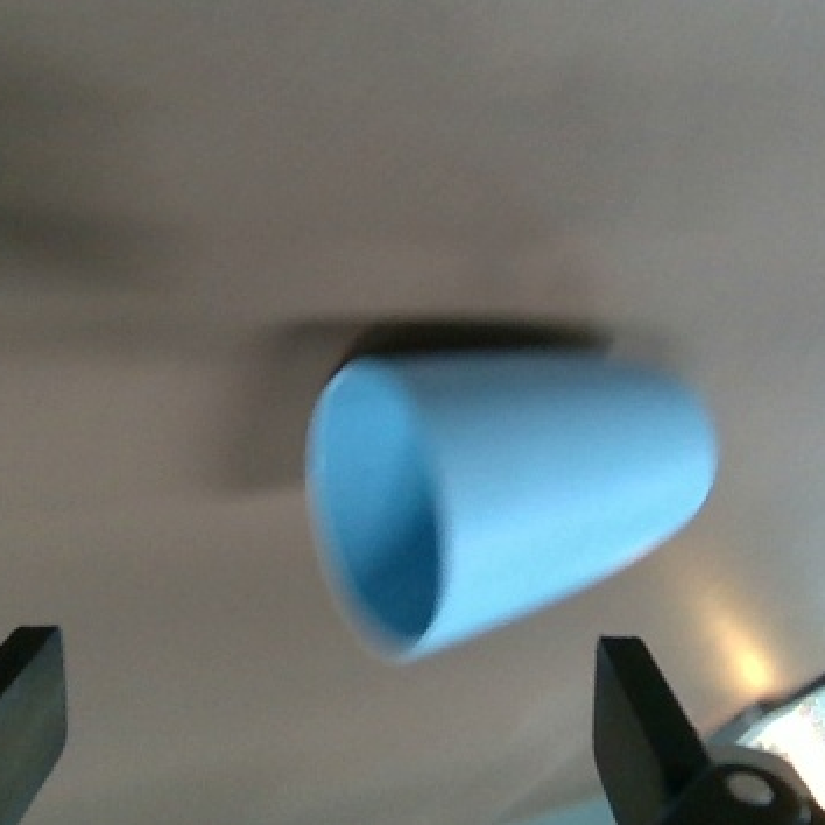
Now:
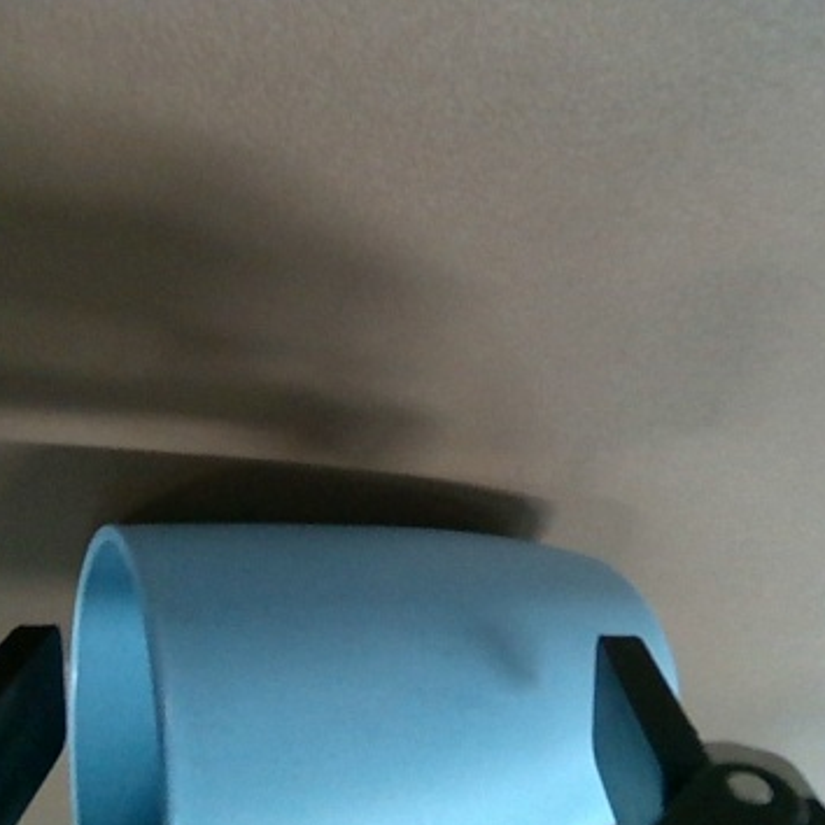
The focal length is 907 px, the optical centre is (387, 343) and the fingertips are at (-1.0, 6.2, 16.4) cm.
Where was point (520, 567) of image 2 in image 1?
[604, 372]
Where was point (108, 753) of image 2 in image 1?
[364, 506]
